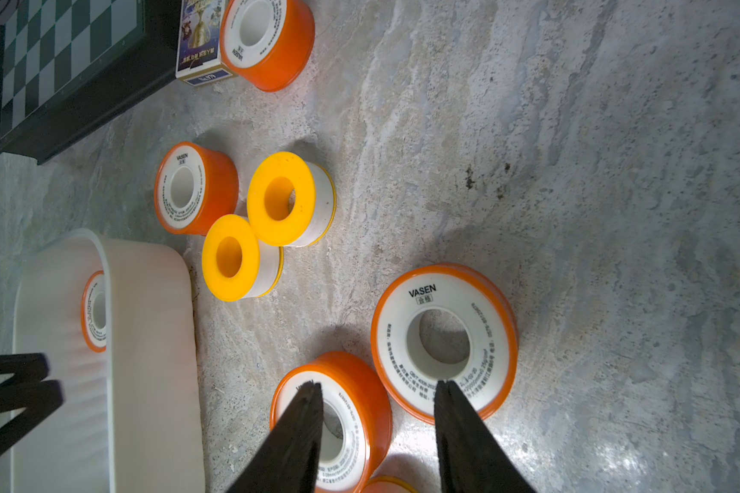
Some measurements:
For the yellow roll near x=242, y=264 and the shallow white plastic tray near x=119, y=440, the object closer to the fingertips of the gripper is the yellow roll.
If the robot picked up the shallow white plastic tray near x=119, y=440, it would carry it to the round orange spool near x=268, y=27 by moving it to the right in the frame.
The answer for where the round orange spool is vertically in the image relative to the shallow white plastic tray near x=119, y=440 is up.
